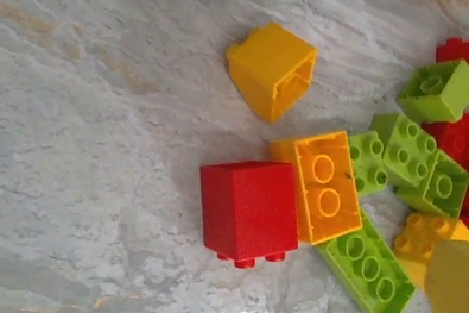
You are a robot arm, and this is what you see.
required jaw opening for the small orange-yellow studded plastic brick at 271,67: 39 mm
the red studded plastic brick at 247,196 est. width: 42 mm
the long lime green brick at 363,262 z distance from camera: 246 mm
